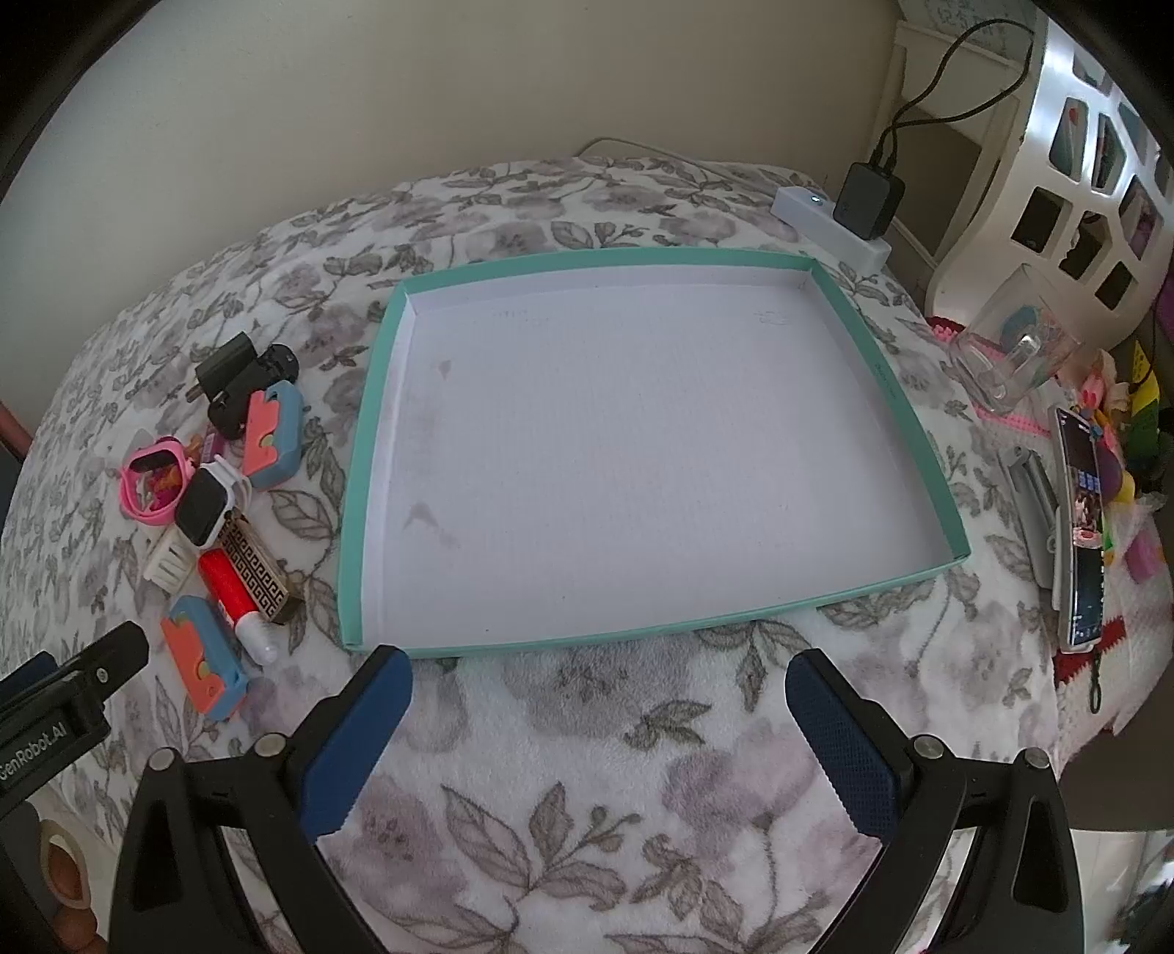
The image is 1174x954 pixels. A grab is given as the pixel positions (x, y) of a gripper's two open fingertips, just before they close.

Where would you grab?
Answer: [[616, 610], [624, 672]]

